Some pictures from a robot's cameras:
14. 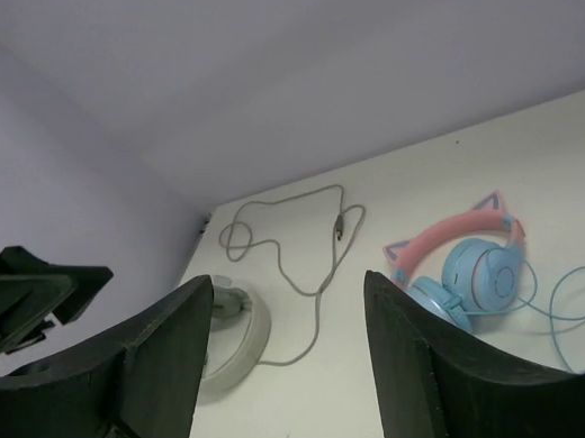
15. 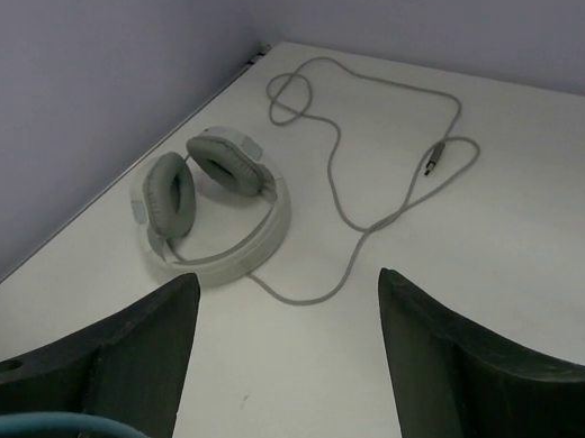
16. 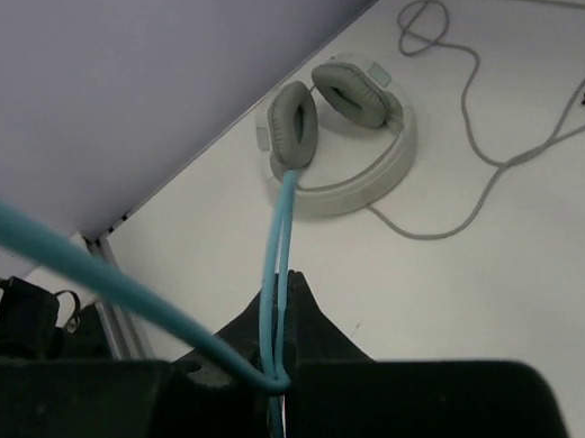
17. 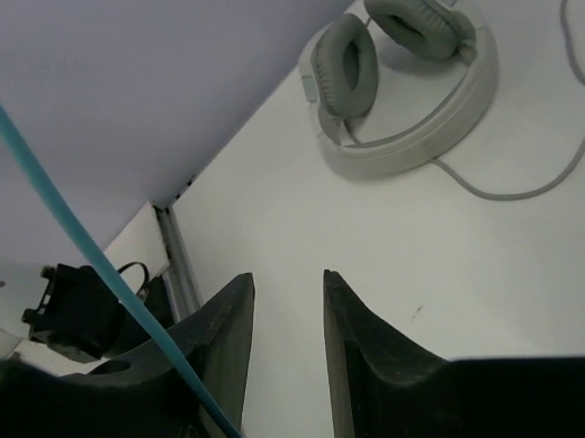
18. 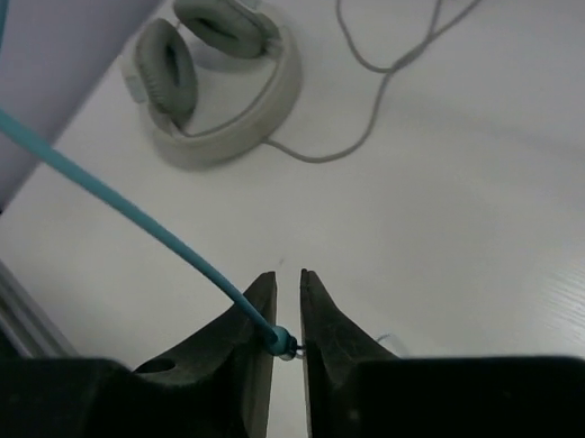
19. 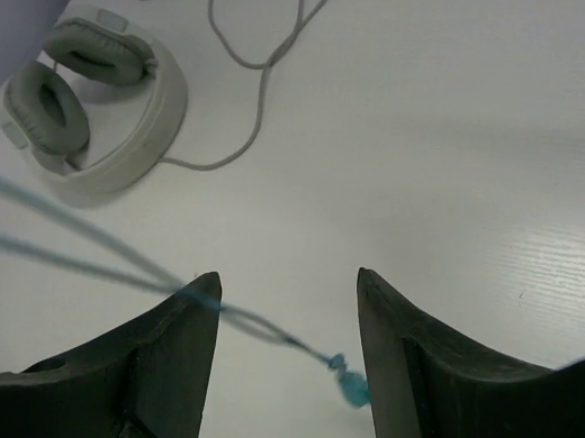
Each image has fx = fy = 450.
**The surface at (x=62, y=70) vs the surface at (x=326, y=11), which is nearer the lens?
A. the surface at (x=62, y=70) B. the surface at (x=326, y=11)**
B.

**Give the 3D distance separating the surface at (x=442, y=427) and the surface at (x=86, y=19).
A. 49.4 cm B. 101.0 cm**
A.

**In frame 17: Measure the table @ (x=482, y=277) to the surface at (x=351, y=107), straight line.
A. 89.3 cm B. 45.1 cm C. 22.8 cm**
C.

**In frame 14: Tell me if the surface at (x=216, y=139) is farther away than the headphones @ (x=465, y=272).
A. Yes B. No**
A.

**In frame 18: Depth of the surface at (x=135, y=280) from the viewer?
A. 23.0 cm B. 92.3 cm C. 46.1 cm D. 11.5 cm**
C.

